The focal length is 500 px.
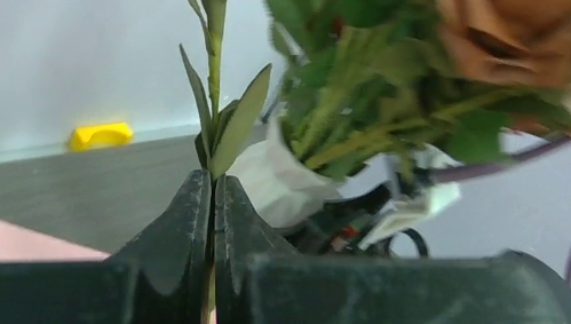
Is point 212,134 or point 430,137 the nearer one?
point 212,134

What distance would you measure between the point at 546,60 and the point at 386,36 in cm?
7.3

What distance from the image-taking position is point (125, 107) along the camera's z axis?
2.028 feet

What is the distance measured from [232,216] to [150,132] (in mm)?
599

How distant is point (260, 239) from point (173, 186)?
0.54 m

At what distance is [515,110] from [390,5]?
0.232 ft

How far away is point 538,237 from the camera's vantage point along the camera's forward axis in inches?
26.61

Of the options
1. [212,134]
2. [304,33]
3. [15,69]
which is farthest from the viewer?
[15,69]

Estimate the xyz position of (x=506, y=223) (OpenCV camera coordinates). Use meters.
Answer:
(0.284, 0.079, 0.693)

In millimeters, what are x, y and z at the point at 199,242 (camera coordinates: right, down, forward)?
(-16, 15, 92)

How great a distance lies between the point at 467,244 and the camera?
72.9 cm

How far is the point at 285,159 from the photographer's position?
0.35m

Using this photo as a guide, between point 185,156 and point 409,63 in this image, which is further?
point 185,156

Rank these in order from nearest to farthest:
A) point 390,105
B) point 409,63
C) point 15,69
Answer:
point 409,63 < point 390,105 < point 15,69

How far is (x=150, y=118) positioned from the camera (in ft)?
2.21

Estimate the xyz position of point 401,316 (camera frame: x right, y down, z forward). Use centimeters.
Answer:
(0.7, 1.0, 3.4)

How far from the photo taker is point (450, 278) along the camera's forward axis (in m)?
0.04

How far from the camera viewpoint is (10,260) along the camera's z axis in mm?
430

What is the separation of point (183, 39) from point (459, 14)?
1.609ft

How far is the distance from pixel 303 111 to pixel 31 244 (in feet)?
1.02

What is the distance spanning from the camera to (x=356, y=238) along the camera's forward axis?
0.33 m

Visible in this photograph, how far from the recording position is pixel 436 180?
304 mm

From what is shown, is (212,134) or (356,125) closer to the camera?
(212,134)
